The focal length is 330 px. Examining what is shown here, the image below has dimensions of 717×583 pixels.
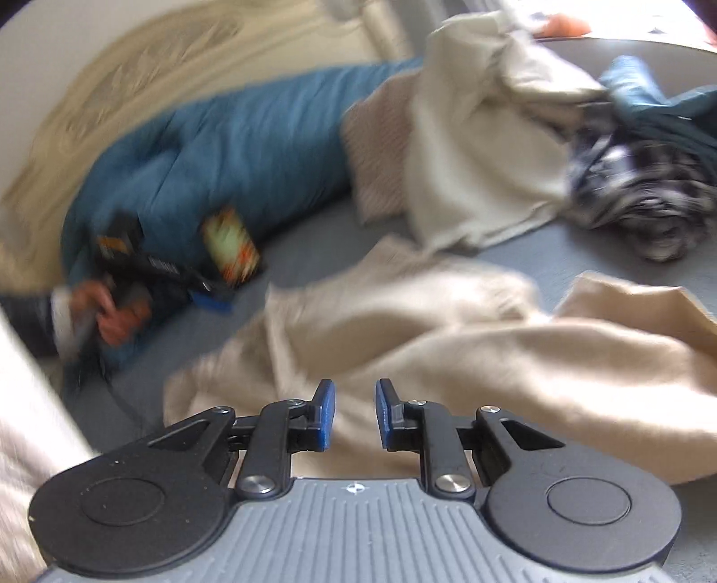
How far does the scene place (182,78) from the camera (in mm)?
837

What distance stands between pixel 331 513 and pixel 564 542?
4.2cm

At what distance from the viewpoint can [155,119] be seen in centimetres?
75.3

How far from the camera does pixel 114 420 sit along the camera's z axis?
515 millimetres

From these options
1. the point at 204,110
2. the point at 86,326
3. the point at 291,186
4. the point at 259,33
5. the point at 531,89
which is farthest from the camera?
the point at 259,33

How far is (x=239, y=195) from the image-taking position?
2.013 ft

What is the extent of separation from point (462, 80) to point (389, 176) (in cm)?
21.7

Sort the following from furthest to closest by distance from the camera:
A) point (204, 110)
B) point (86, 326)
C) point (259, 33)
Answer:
point (259, 33), point (204, 110), point (86, 326)

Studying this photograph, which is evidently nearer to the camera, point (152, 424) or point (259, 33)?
point (152, 424)

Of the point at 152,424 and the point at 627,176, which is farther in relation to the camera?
the point at 152,424

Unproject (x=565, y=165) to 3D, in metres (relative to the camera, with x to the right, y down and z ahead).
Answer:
(0.286, -0.193, 0.360)

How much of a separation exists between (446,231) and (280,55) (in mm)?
1059

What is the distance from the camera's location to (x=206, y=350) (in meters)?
0.520

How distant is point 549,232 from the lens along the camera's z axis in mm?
341

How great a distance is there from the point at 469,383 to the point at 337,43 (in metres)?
1.363

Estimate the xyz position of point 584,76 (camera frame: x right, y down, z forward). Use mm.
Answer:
(402, -405, 375)

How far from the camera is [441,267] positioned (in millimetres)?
378

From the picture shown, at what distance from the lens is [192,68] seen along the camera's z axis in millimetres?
838

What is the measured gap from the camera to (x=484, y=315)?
0.283 meters

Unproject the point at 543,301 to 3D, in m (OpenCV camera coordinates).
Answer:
(0.177, -0.006, 0.279)

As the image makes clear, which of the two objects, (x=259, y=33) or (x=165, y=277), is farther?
(x=259, y=33)

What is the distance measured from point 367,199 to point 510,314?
1.235 feet

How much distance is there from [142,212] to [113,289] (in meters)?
0.346
